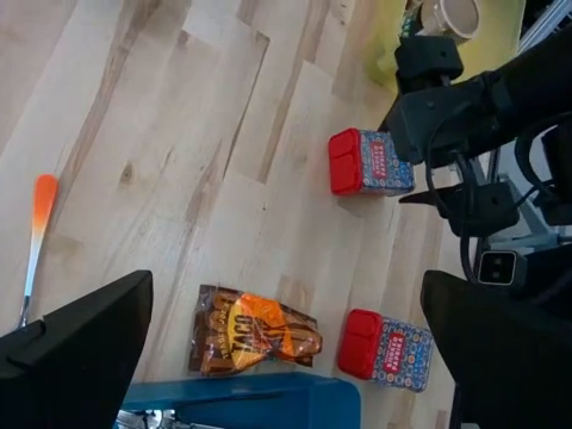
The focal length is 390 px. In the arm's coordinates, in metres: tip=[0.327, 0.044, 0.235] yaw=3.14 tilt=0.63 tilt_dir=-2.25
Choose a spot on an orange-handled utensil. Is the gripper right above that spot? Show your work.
Orange-handled utensil: pixel (44, 194)
Going straight down, the gripper lands at: (150, 274)
Offset right in the picture ≈ -0.085 m
Offset up in the picture ≈ 0.063 m
Picture right, in the arm's axes = (cos(yaw), sin(yaw)) = (cos(3.14), sin(3.14)) = (-1.000, 0.002)
Picture up, in the arm's axes = (-sin(yaw), cos(yaw)) = (-0.002, -1.000)
Move = offset right * picture right + offset up * picture up = -0.085 * (-1.000, 0.002) + 0.063 * (-0.002, -1.000) = (0.085, -0.063) m
Goal = tip + move = (0.327, 0.044) + (0.085, -0.063) = (0.412, -0.019) m
Distance to move = sqrt(0.085^2 + (-0.063)^2) = 0.106 m
Lined up (within 0.02 m)? 0.106 >= 0.02, so no
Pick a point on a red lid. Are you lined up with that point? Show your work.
Red lid: pixel (356, 355)
Going straight down, the gripper lands at: (150, 274)
Offset right in the picture ≈ 0.198 m
Offset up in the picture ≈ -0.083 m
Picture right, in the arm's axes = (cos(yaw), sin(yaw)) = (cos(3.14), sin(3.14)) = (-1.000, 0.002)
Picture up, in the arm's axes = (-sin(yaw), cos(yaw)) = (-0.002, -1.000)
Move = offset right * picture right + offset up * picture up = 0.198 * (-1.000, 0.002) + (-0.083) * (-0.002, -1.000) = (-0.198, 0.083) m
Goal = tip + move = (0.327, 0.044) + (-0.198, 0.083) = (0.129, 0.127) m
Distance to move = sqrt((-0.198)^2 + 0.083^2) = 0.215 m
Lined up (within 0.02 m)? 0.215 >= 0.02, so no
